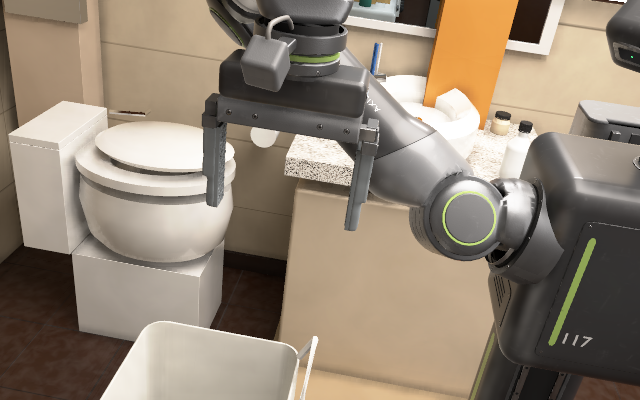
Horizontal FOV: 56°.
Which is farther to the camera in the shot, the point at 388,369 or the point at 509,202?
the point at 388,369

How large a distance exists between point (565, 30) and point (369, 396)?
1.379m

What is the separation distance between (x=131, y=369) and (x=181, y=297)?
0.646 metres

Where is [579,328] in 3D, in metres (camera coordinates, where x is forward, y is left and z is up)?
(0.714, -0.311, -0.154)

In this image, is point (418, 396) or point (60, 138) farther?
point (418, 396)

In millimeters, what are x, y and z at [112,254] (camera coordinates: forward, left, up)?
(2006, 698, -183)

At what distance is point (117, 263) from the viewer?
1979 millimetres

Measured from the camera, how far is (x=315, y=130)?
0.455m

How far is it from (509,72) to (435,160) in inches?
60.19

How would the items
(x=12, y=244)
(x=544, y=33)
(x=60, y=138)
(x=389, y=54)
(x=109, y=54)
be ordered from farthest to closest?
(x=12, y=244) > (x=109, y=54) > (x=389, y=54) > (x=544, y=33) > (x=60, y=138)

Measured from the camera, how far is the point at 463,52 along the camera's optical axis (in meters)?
1.927

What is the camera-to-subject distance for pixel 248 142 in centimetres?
231.5

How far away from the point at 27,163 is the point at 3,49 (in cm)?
64.7

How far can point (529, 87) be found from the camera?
2.068 metres

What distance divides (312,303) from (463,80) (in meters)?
0.887

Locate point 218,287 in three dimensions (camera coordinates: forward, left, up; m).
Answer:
(2.279, 0.388, -0.334)

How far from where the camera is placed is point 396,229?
1.778 metres

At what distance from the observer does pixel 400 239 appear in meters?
1.792

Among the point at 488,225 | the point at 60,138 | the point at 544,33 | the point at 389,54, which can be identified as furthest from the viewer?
the point at 389,54

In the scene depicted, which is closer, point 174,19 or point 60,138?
point 60,138

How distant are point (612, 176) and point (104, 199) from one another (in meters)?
1.544

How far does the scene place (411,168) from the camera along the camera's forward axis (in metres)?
0.669

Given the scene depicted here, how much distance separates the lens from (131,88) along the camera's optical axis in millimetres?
2278
